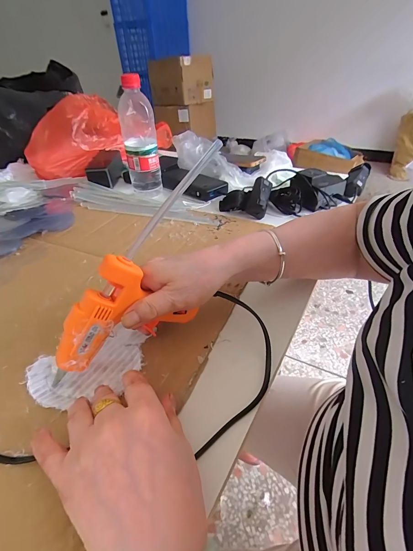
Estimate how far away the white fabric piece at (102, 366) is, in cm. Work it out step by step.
Endpoints: (26, 388), (147, 338)
Actual size: about 12.7 cm
Size in pixels = sqrt((147 - 26)^2 + (388 - 338)^2) = 131 px
Focal length: about 300 px
Depth = focal length * actual size / size in pixels = 300 * 12.7 / 131 = 29.1 cm
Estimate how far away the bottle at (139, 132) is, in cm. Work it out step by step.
Endpoints: (128, 73), (150, 192)
Actual size: about 24.0 cm
Size in pixels = sqrt((150 - 128)^2 + (192 - 73)^2) = 121 px
Depth = focal length * actual size / size in pixels = 300 * 24.0 / 121 = 59.5 cm
